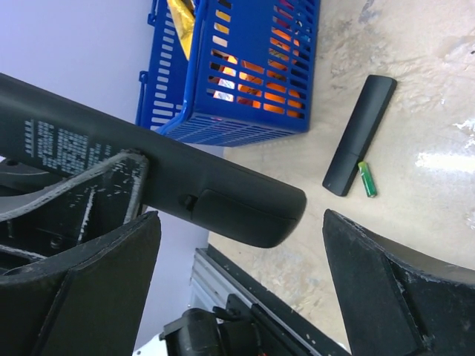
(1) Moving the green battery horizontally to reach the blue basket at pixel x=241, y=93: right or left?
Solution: left
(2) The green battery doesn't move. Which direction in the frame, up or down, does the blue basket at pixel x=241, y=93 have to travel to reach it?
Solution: down
